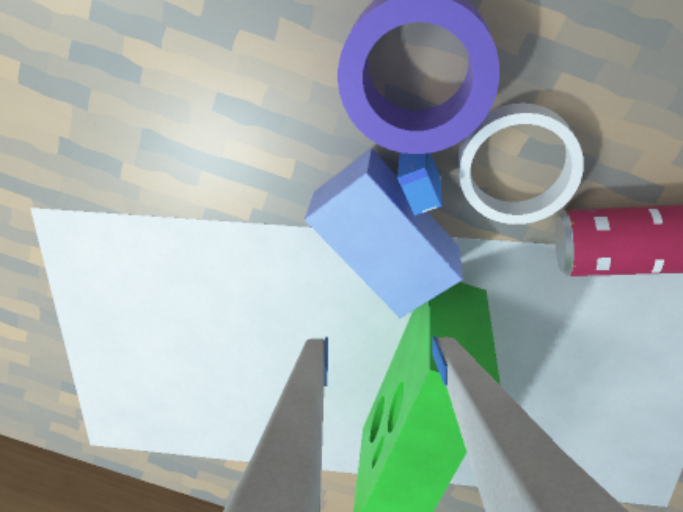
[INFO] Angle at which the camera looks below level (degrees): 58 deg
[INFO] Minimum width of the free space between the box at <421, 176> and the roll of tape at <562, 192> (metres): 0.016 metres
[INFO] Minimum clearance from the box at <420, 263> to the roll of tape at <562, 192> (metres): 0.038 metres
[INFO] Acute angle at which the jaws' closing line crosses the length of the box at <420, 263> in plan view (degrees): 49 deg
